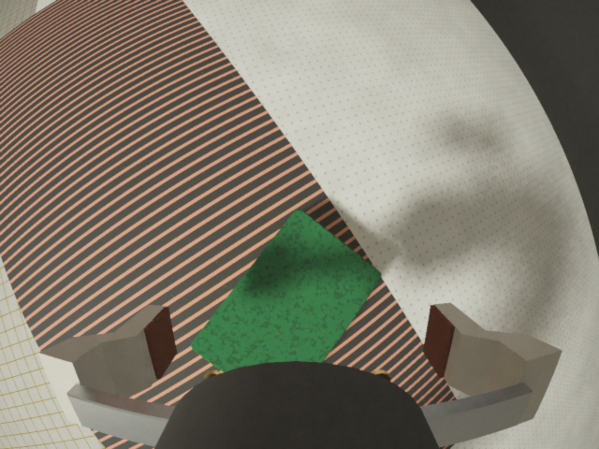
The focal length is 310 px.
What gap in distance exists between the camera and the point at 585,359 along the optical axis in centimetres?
26.8

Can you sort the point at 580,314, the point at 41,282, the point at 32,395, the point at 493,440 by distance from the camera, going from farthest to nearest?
1. the point at 32,395
2. the point at 580,314
3. the point at 493,440
4. the point at 41,282

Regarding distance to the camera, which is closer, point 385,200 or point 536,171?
point 385,200

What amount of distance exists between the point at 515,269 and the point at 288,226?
0.811ft

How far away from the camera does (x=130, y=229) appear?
205 millimetres

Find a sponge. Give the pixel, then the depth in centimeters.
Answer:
(289, 300), 18.0 centimeters

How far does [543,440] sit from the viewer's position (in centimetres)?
23.5

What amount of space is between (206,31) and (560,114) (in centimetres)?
52.4

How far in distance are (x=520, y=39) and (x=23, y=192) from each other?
69.4cm

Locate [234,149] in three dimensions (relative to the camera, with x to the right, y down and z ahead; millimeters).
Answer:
(-51, -59, 231)

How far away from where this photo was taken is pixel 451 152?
0.888 feet

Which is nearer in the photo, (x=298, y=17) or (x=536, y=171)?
(x=298, y=17)

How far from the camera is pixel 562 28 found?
27.1 cm

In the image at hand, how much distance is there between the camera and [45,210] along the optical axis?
192 mm

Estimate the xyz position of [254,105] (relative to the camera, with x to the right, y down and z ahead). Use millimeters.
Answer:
(-38, -100, 241)

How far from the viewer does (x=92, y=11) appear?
0.759 feet

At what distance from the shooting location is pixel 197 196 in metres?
0.219

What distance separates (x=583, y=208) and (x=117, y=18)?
0.646 meters
